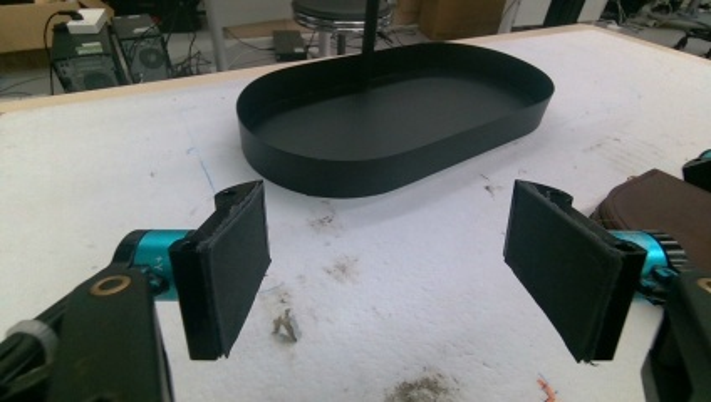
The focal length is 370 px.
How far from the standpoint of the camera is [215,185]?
0.798ft

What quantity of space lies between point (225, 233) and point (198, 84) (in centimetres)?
33.2

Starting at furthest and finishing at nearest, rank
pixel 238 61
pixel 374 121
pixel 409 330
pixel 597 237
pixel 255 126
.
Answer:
pixel 238 61 > pixel 374 121 > pixel 255 126 > pixel 409 330 > pixel 597 237

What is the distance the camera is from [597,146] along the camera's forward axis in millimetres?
311

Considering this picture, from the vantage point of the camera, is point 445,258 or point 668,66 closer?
point 445,258

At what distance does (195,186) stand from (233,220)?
178 millimetres

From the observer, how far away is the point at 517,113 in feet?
0.94

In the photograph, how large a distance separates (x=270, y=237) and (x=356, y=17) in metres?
1.00

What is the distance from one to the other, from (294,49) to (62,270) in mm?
2155

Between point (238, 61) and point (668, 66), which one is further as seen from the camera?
point (238, 61)

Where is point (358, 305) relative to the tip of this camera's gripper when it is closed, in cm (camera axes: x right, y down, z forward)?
(-0.8, 4.4, 6.6)

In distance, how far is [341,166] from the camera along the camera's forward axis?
0.730 ft

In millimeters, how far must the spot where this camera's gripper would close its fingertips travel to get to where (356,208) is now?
120

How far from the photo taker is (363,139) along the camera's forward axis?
0.30 meters

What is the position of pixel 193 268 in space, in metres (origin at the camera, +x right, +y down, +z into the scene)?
(-0.031, 0.013, 0.070)

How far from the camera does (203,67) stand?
182.2 cm

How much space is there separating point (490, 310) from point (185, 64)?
1995mm

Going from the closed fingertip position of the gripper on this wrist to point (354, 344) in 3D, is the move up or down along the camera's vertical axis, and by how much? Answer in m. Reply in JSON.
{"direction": "down", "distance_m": 0.057}

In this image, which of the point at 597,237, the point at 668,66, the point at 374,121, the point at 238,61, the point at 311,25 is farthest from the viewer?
the point at 238,61

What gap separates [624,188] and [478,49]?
0.761 ft

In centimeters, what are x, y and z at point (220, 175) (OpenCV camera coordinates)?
(-9.4, -1.8, 25.2)

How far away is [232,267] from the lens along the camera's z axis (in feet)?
0.27

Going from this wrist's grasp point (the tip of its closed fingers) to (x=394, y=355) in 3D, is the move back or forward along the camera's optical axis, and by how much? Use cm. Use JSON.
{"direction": "forward", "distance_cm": 4.8}

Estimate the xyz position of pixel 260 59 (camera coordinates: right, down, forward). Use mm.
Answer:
(-542, -809, 2069)

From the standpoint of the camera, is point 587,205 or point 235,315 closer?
point 235,315

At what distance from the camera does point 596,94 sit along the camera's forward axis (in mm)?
396

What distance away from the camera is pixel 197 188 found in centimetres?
24.0
